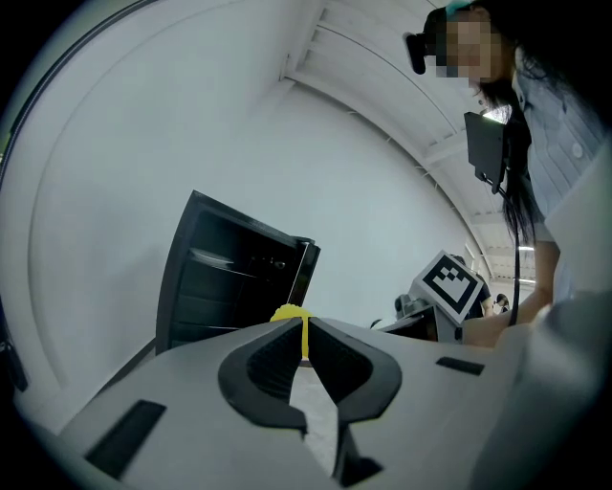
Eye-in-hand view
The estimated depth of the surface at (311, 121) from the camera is 117.9 cm.
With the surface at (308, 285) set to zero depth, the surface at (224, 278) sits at 14.4 cm.
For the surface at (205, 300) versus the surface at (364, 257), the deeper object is the surface at (364, 257).
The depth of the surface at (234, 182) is 96.9 cm.
